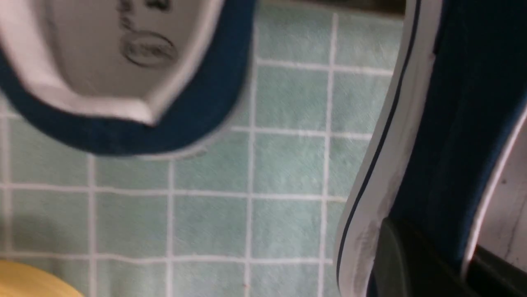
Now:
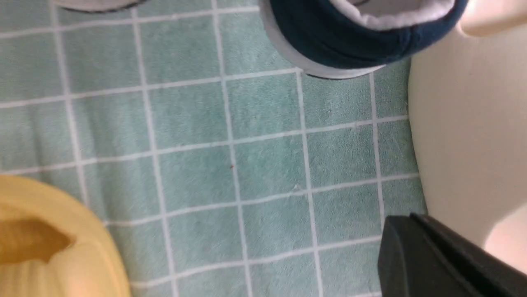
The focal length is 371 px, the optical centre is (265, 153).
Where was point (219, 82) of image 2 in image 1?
[245, 198]
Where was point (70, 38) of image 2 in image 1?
hidden
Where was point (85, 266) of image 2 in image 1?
out of view
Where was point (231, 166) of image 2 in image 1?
[244, 284]
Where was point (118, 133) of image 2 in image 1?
[136, 235]
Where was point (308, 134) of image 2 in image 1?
[325, 262]
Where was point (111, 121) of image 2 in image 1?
[132, 222]
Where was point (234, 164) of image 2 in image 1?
[248, 284]
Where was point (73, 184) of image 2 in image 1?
[83, 276]
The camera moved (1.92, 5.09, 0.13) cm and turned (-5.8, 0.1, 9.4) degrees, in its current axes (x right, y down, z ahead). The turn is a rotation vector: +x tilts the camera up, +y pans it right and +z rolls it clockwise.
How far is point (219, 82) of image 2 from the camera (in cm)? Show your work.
Same point in image 1: (245, 198)
Lens distortion: small
Without the rotation = (245, 198) rotated by (5.8, -0.1, -9.4) degrees = (249, 163)
Parallax in y = 163 - 82 = 81 px
Pixels from centre = 163 - 153 = 10 px
Depth = (focal length · move down - pixels from centre · move ahead) / parallax = (371 · 5.09 - 10 · 0.13) / 81 = (1888.39 - 1.3) / 81 = 1887.09 / 81 = 23.3 cm
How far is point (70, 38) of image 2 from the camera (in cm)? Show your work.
Same point in image 1: hidden, so can't triangulate
Estimated depth ≈ 22.2 cm
